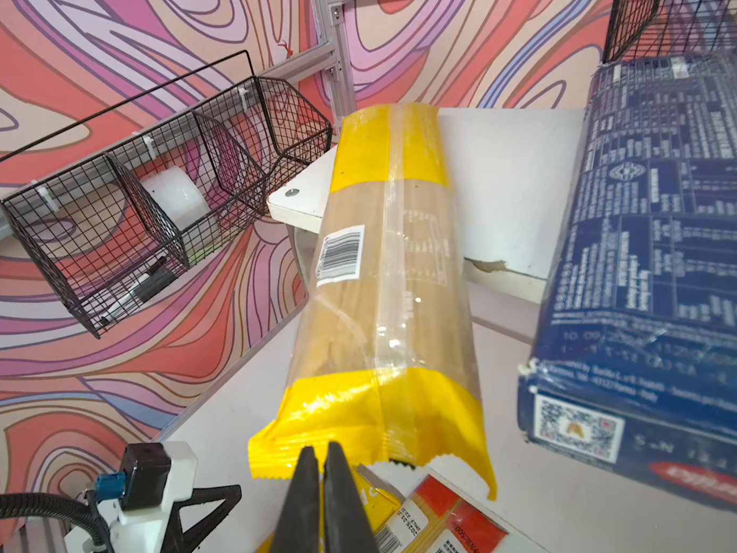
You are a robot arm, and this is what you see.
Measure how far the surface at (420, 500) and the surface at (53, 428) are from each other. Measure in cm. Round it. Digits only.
51
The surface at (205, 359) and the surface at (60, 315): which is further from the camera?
surface at (205, 359)
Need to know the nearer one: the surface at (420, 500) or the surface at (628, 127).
surface at (628, 127)
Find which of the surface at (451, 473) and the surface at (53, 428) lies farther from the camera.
surface at (53, 428)
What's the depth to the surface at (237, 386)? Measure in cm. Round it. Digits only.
59
